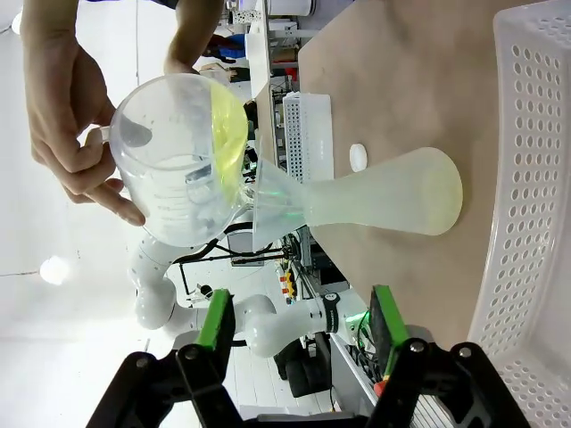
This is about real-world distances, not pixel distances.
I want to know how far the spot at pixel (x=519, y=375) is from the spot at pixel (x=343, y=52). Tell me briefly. Estimated: 613 mm.
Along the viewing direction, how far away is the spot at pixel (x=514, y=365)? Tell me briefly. 218 mm from the camera.
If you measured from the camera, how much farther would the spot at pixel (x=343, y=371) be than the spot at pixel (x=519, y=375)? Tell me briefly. Around 913 mm, I think.
